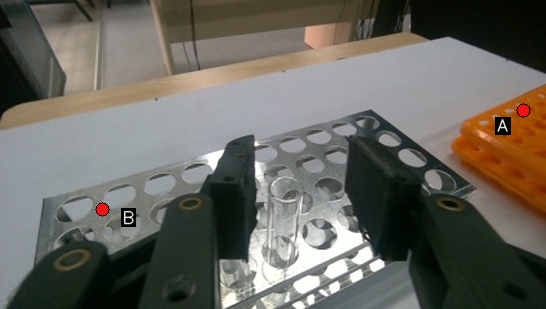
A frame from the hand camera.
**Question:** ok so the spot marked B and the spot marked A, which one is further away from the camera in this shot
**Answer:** The spot marked A

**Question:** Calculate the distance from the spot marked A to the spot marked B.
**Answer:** Around 39.2 centimetres

